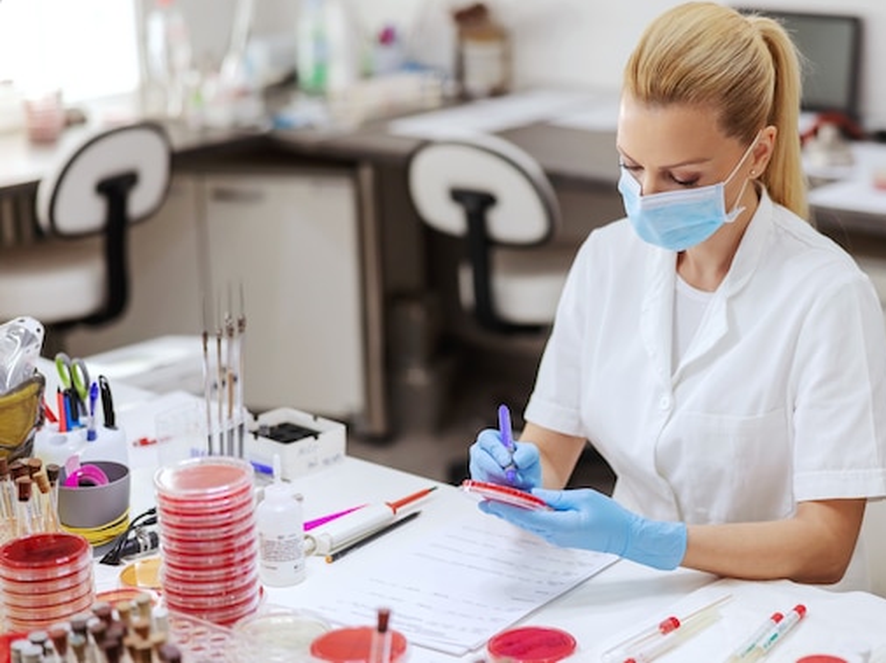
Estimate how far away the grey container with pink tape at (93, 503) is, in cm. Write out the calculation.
Edge pixels: (93, 461), (94, 546)
Real span across the line of sight ≈ 9.3 cm
Span in the image = sqrt((94 - 93)^2 + (546 - 461)^2) = 85 px
Focal length ≈ 1630 px
Depth = focal length * real span / span in the image = 1630 * 9.3 / 85 = 178.3 cm
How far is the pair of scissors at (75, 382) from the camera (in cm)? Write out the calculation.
Edge pixels: (65, 353), (83, 408)
Real span across the line of sight ≈ 6.7 cm
Span in the image = sqrt((83 - 65)^2 + (408 - 353)^2) = 58 px
Depth = focal length * real span / span in the image = 1630 * 6.7 / 58 = 188.3 cm
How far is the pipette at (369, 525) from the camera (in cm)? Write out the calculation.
Edge pixels: (305, 549), (435, 490)
Real span across the line of sight ≈ 16.0 cm
Span in the image = sqrt((435 - 305)^2 + (549 - 490)^2) = 143 px
Depth = focal length * real span / span in the image = 1630 * 16.0 / 143 = 182.4 cm
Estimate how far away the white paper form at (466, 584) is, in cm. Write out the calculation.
Edge pixels: (316, 604), (614, 558)
Real span across the line of sight ≈ 31.8 cm
Span in the image = sqrt((614 - 316)^2 + (604 - 558)^2) = 302 px
Depth = focal length * real span / span in the image = 1630 * 31.8 / 302 = 171.6 cm
